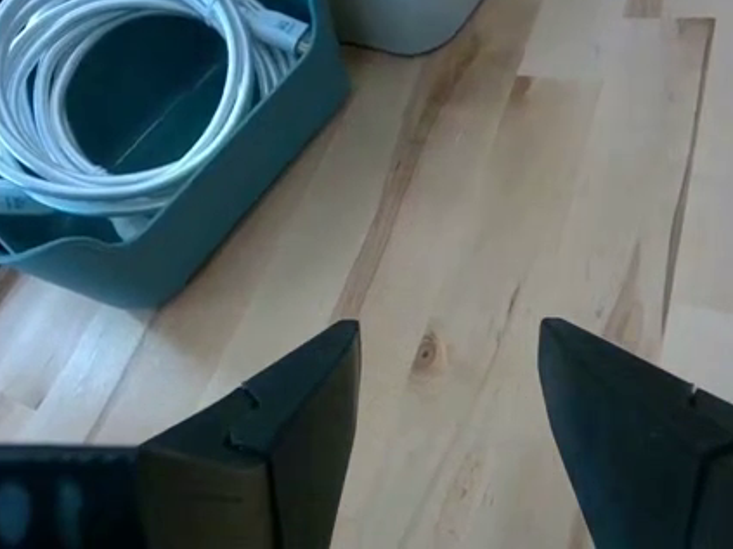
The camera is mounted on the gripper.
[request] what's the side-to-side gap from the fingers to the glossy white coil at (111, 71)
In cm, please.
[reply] For the glossy white coil at (111, 71): 17.3 centimetres left.
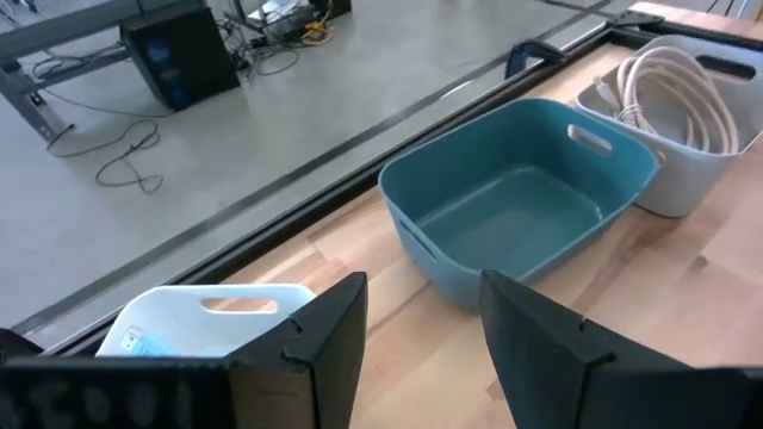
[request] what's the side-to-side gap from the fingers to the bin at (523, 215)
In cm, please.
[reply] For the bin at (523, 215): 12.5 centimetres right.
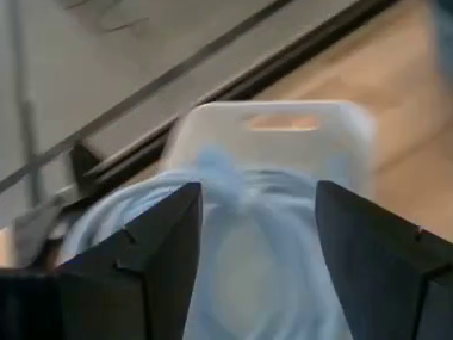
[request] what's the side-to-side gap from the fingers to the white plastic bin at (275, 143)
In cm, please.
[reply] For the white plastic bin at (275, 143): 3.3 centimetres right.
